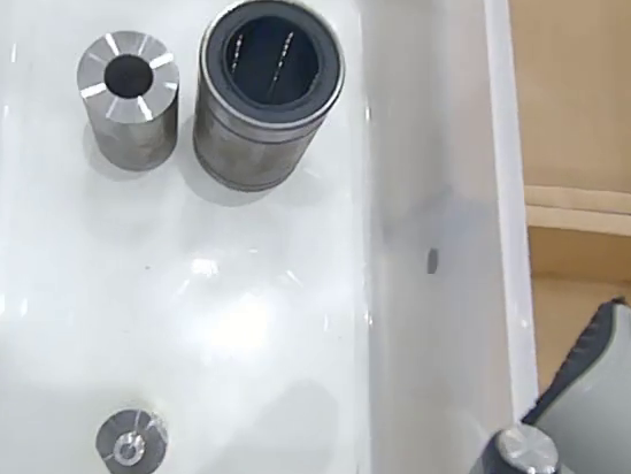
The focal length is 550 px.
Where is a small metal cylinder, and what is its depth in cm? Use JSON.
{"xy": [269, 59], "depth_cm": 20.7}
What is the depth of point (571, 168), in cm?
27.4
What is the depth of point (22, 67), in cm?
25.2
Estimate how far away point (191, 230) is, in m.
0.251
